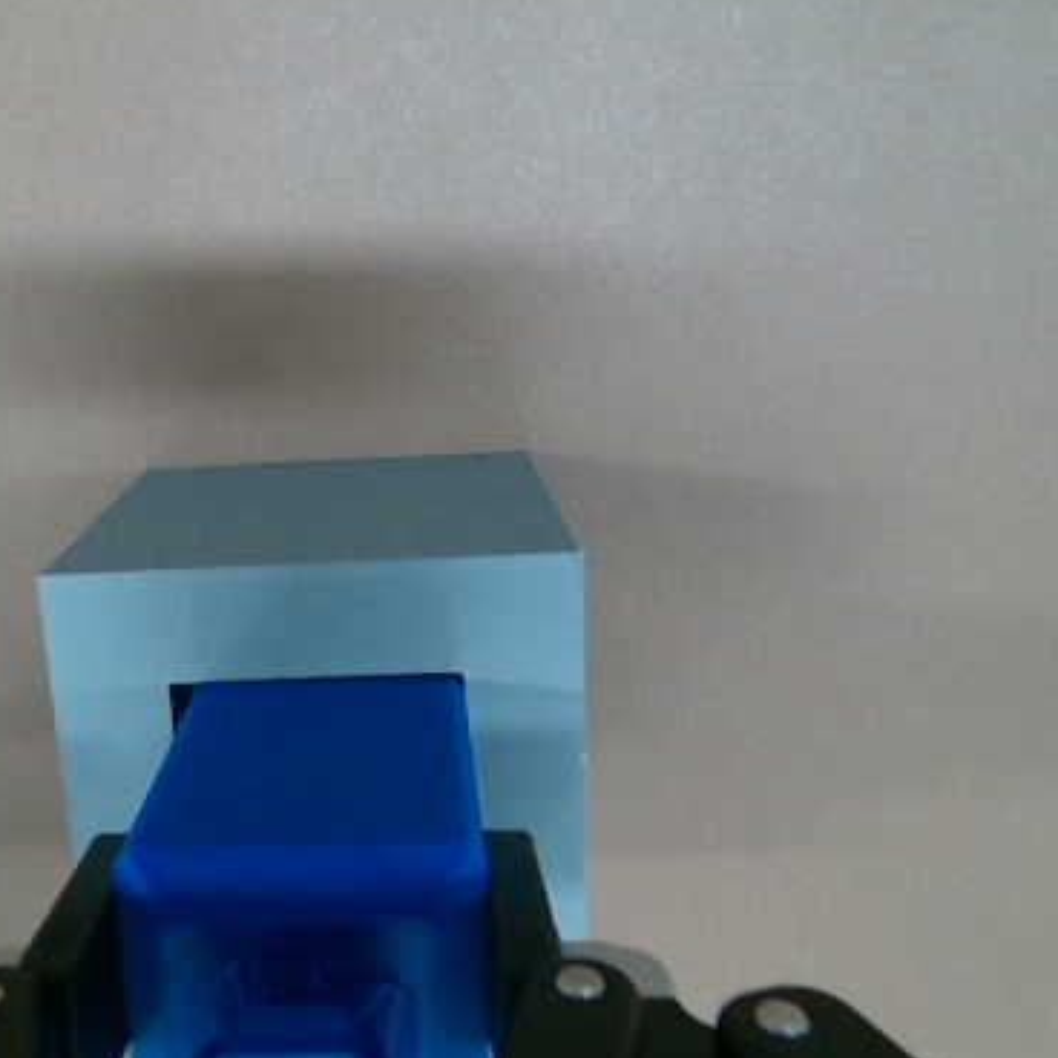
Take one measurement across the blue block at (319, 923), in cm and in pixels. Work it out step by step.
Physical span ~ 4.2 cm
Endpoints: (123, 930), (488, 918)
Span in the image = sqrt((488 - 123)**2 + (930 - 918)**2) = 365 px
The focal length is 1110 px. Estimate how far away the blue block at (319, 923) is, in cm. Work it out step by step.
Distance = focal length * physical span / span in the image = 1110 * 4.2 / 365 = 12.8 cm
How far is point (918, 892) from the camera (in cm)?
28.3
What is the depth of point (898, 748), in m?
0.274
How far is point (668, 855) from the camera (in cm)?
28.1
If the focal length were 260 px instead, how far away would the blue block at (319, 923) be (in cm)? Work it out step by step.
Distance = focal length * physical span / span in the image = 260 * 4.2 / 365 = 3.0 cm
